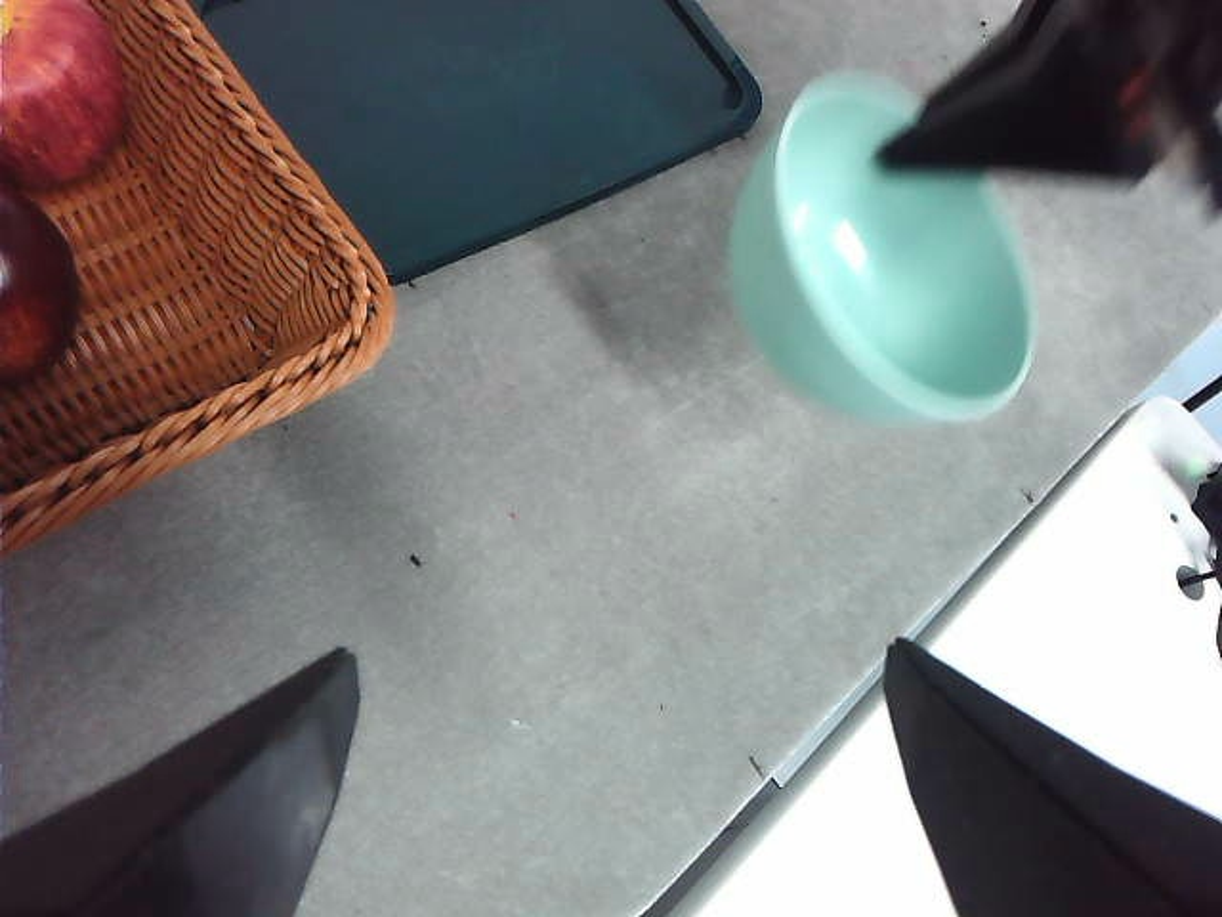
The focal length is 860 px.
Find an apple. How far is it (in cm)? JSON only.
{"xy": [41, 287], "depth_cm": 26.3}
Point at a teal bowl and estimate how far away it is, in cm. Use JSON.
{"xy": [881, 277], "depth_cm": 38.6}
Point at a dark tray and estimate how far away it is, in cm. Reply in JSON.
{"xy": [461, 123], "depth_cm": 41.1}
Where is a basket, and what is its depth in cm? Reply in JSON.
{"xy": [239, 300], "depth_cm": 33.3}
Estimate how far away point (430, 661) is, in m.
0.322
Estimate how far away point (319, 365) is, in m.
0.283
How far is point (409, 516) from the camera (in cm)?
33.8
